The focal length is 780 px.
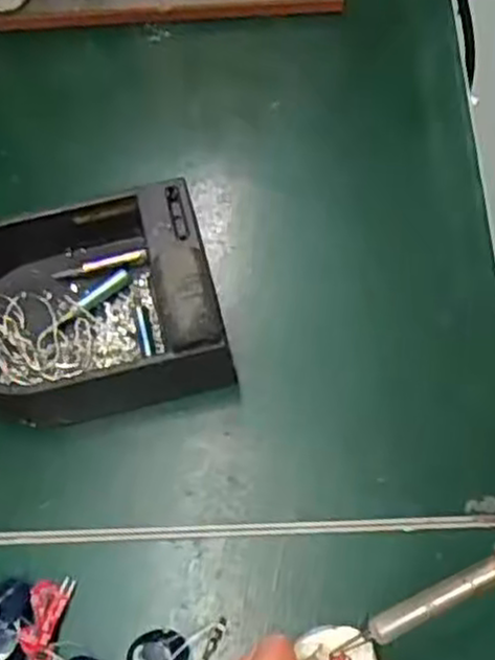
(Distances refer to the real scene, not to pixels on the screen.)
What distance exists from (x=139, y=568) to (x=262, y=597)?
4.4cm

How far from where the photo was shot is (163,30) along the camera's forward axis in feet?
1.23

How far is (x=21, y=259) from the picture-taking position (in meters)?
0.32

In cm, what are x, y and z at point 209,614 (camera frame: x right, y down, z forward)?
(-1.2, 9.6, 26.0)

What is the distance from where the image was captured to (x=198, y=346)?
267mm

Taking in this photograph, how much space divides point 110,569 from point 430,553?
0.363ft

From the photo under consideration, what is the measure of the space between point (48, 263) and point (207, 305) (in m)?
0.08

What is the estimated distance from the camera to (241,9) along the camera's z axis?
0.37 meters

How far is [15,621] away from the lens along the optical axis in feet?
0.83

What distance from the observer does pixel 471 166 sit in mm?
327

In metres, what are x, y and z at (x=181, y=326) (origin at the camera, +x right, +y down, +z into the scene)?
(-0.022, -0.001, 0.267)

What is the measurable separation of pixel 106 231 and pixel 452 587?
0.624ft

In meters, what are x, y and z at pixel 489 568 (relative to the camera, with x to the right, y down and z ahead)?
(0.069, 0.069, 0.218)

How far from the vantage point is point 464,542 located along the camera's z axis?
264 mm

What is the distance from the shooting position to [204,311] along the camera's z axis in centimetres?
26.8

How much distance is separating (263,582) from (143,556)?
4.3 centimetres

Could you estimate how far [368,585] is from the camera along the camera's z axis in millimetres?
260
